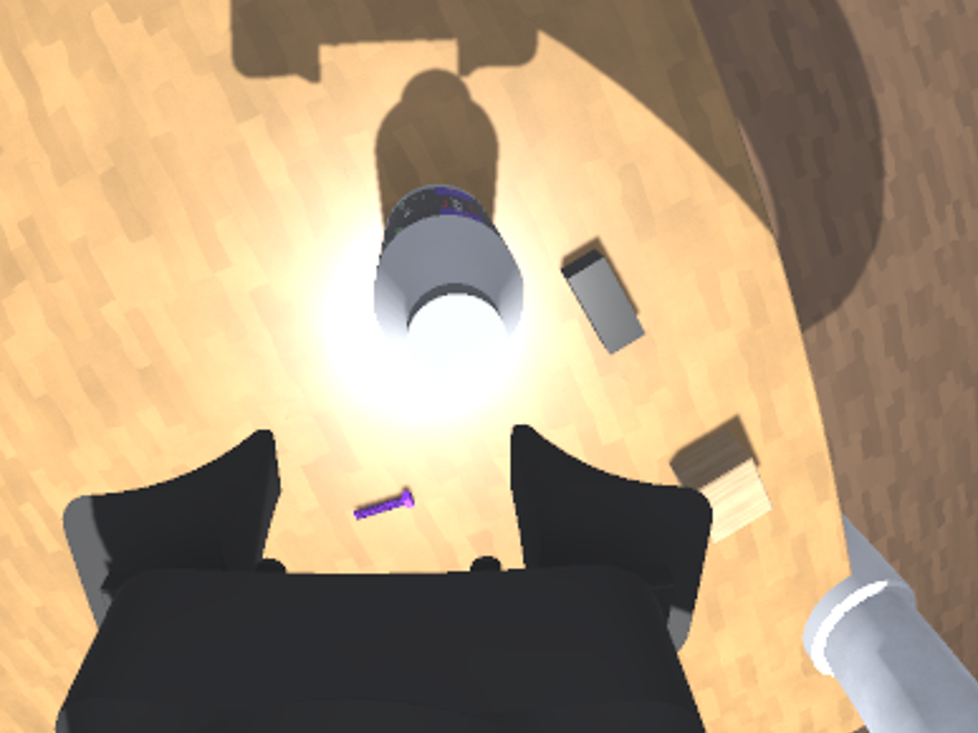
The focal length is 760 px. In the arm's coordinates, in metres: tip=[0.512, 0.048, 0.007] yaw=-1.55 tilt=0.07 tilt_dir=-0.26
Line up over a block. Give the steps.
Block: pixel (602, 302)
Spot straight below the gripper: (399, 333)
Offset right in the image ~ 0.099 m
Offset up in the image ~ -0.025 m (measured in the arm's xy plane; from this camera angle, the point appears above the landing spot)
Image right, in the arm's axes = (cos(yaw), sin(yaw)) = (cos(-1.55), sin(-1.55)) = (0.021, -1.000)
Image up, in the arm's axes = (-sin(yaw), cos(yaw)) = (1.000, 0.021)
Move = offset right * image right + offset up * image up = 0.099 * (0.021, -1.000) + (-0.025) * (1.000, 0.021) = (-0.023, -0.100) m
New position = tip + move = (0.512, 0.048) + (-0.023, -0.100) = (0.489, -0.052) m
Distance to move = sqrt((-0.023)**2 + (-0.100)**2) = 0.103 m
Already lined up (within 0.02 m)? 0.103 >= 0.02, so no
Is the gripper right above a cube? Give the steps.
Cube: pixel (724, 484)
Spot straight below the gripper: (399, 333)
Offset right in the image ~ 0.168 m
Offset up in the image ~ -0.126 m
Image right, in the arm's axes = (cos(yaw), sin(yaw)) = (cos(-1.55), sin(-1.55)) = (0.021, -1.000)
Image up, in the arm's axes = (-sin(yaw), cos(yaw)) = (1.000, 0.021)
Move = offset right * image right + offset up * image up = 0.168 * (0.021, -1.000) + (-0.126) * (1.000, 0.021) = (-0.122, -0.171) m
New position = tip + move = (0.512, 0.048) + (-0.122, -0.171) = (0.390, -0.123) m
Distance to move = sqrt((-0.122)**2 + (-0.171)**2) = 0.210 m
Lined up (within 0.02 m)? 0.210 >= 0.02, so no
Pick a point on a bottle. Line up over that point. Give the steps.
Bottle: pixel (448, 314)
Spot straight below the gripper: (399, 333)
Offset right in the image ~ 0.015 m
Offset up in the image ~ 0.016 m
Image right, in the arm's axes = (cos(yaw), sin(yaw)) = (cos(-1.55), sin(-1.55)) = (0.021, -1.000)
Image up, in the arm's axes = (-sin(yaw), cos(yaw)) = (1.000, 0.021)
Move = offset right * image right + offset up * image up = 0.015 * (0.021, -1.000) + 0.016 * (1.000, 0.021) = (0.016, -0.015) m
New position = tip + move = (0.512, 0.048) + (0.016, -0.015) = (0.528, 0.033) m
Distance to move = sqrt(0.016**2 + (-0.015)**2) = 0.022 m
Already lined up (within 0.02 m)? 0.022 >= 0.02, so no
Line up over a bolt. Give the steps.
Bolt: pixel (385, 506)
Spot straight below the gripper: (399, 333)
Offset right in the image ~ -0.017 m
Offset up in the image ~ -0.145 m
Image right, in the arm's axes = (cos(yaw), sin(yaw)) = (cos(-1.55), sin(-1.55)) = (0.021, -1.000)
Image up, in the arm's axes = (-sin(yaw), cos(yaw)) = (1.000, 0.021)
Move = offset right * image right + offset up * image up = -0.017 * (0.021, -1.000) + (-0.145) * (1.000, 0.021) = (-0.145, 0.014) m
New position = tip + move = (0.512, 0.048) + (-0.145, 0.014) = (0.367, 0.062) m
Distance to move = sqrt((-0.145)**2 + 0.014**2) = 0.146 m
Already lined up (within 0.02 m)? 0.146 >= 0.02, so no
